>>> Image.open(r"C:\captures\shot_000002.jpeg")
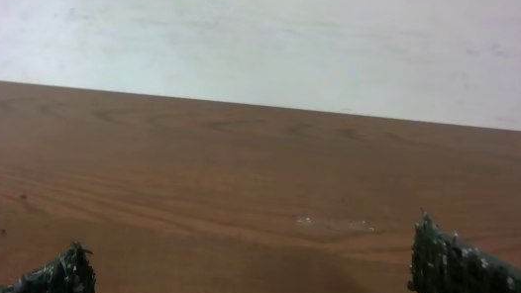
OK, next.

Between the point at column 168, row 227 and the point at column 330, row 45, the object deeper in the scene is the point at column 330, row 45.
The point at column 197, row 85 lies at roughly 61.4 cm from the camera.
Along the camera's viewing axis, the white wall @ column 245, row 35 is 56.3 cm out.
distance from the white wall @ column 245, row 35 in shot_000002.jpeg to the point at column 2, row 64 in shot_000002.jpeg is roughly 51.0 cm
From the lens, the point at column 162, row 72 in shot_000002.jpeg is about 60.8 cm away.
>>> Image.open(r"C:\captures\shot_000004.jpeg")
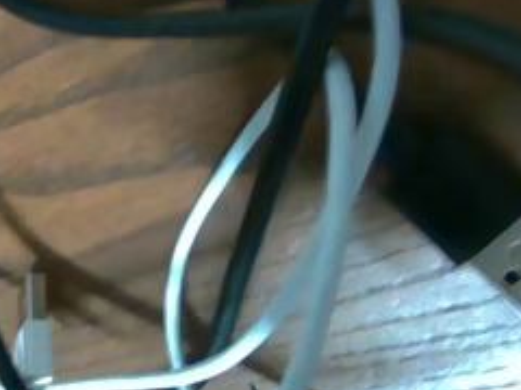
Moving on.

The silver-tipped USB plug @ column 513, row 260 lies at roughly 11.9 cm from the camera.
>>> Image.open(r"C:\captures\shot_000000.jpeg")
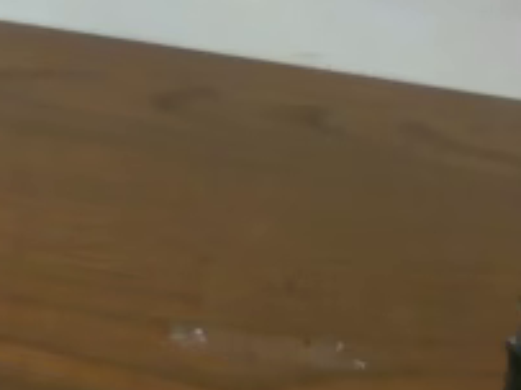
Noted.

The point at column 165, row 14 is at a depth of 60.0 cm.
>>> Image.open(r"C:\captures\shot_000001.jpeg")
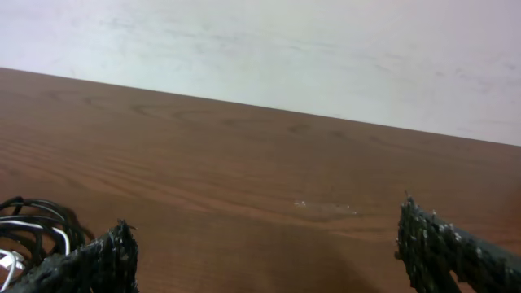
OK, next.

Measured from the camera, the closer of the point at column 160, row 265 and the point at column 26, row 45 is the point at column 160, row 265.
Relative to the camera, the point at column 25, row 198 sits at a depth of 31.8 cm.
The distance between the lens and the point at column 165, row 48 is 58.7 cm.
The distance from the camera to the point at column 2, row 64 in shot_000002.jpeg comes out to 62.9 cm.
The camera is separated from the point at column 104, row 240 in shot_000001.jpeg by 8.0 cm.
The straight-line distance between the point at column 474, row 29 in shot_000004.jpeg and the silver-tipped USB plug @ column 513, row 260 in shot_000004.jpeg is 3.6 cm.
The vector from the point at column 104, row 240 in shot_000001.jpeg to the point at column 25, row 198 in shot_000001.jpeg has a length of 33.8 cm.
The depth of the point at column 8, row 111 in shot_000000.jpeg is 48.5 cm.
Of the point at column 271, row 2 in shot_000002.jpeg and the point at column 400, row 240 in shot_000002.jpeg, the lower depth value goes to the point at column 400, row 240 in shot_000002.jpeg.
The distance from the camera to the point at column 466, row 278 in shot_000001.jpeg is 6.4 cm.
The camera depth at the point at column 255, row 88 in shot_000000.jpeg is 58.4 cm.
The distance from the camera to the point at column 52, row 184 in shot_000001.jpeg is 33.9 cm.
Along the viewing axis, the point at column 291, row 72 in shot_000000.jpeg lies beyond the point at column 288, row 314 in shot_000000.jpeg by 22.5 cm.
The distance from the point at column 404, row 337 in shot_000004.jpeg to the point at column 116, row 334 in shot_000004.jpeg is 6.3 cm.
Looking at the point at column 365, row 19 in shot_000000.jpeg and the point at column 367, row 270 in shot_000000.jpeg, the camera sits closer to the point at column 367, row 270 in shot_000000.jpeg.
